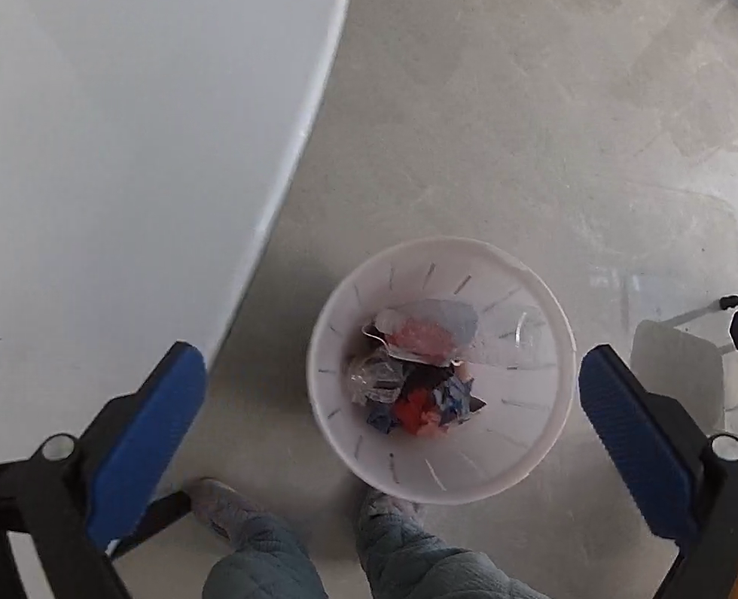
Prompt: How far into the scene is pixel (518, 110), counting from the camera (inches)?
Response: 41.8

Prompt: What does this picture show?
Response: It is a view from above of a round, pale bin with some rubbish in it, standing on a grey floor between two blue-padded gripper fingers.

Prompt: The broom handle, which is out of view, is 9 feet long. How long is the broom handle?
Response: The broom handle is 9 feet long.

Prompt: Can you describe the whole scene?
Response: A pale round bin holding crumpled wrappers and scraps stands on a smooth grey floor, beside a white surface with a curved edge. Someone's legs and shoes are visible at the bottom, and a gripper's two fingers with blue pads come in from the left and right. Part of a chair-like object with a pale panel can be seen at the right edge.

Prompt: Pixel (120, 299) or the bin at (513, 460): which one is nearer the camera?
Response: pixel (120, 299)

